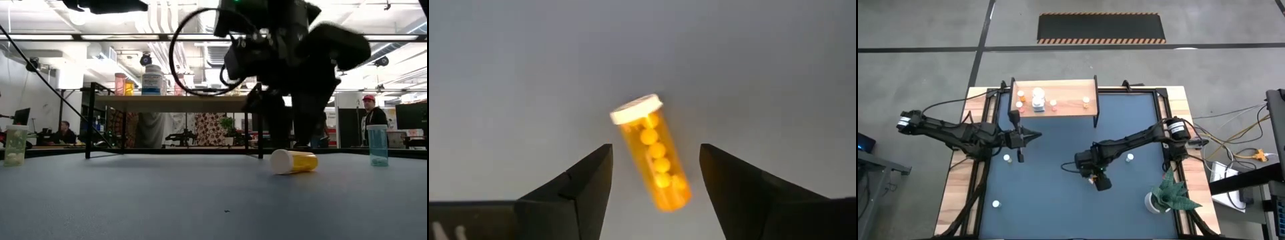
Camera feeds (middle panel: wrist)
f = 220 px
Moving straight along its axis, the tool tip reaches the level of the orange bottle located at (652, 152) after 0.007 meters.
